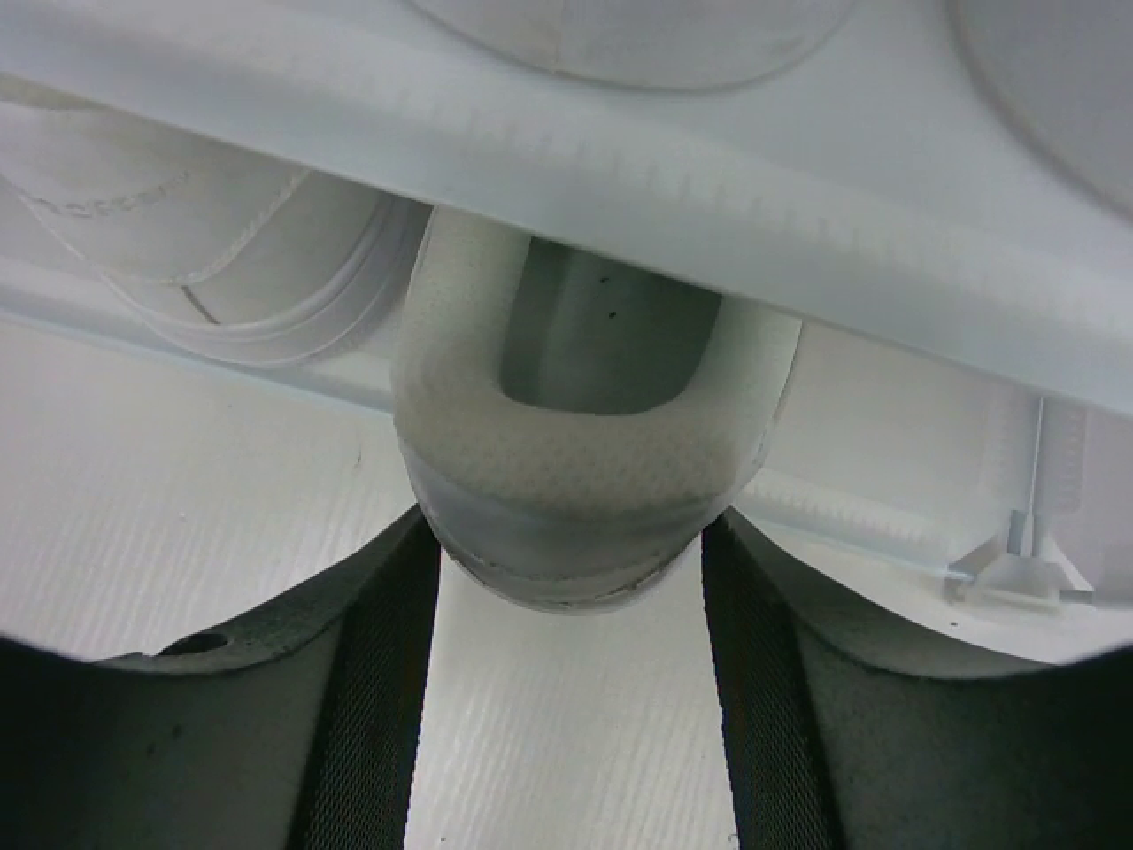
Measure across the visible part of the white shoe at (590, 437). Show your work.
Physical span ≈ 5.4 cm
Opposite edges: (392, 376), (741, 485)
Apparent span = sqrt((741 - 392)^2 + (485 - 376)^2) = 366 px
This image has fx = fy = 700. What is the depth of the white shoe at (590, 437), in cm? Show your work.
Distance = focal length * physical span / apparent span = 700 * 5.4 / 366 = 10.3 cm
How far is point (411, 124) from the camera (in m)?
0.074
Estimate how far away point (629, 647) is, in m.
0.214
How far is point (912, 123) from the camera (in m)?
0.074
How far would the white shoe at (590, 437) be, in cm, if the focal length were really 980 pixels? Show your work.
Distance = focal length * physical span / apparent span = 980 * 5.4 / 366 = 14.5 cm
